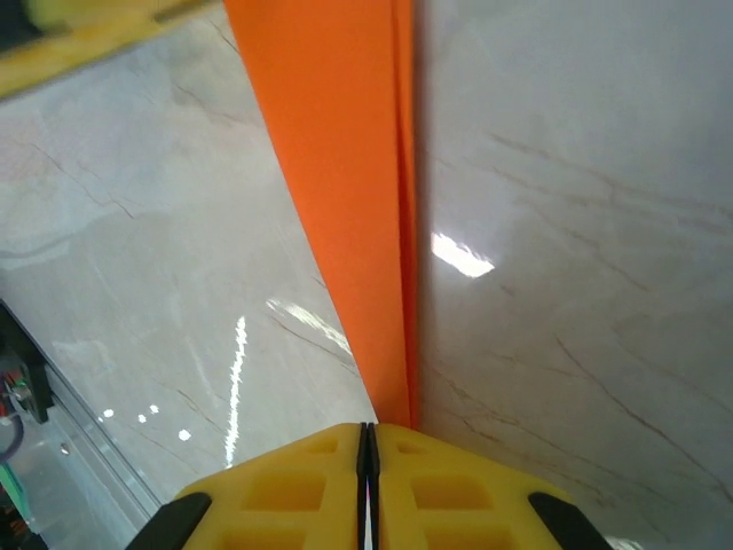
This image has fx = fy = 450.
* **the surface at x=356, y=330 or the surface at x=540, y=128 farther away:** The surface at x=356, y=330
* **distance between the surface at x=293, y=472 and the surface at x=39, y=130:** 0.173 m
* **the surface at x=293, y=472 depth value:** 0.070 m
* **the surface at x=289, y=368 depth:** 0.116 m
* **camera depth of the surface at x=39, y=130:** 0.170 m
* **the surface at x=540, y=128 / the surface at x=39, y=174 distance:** 0.203 m
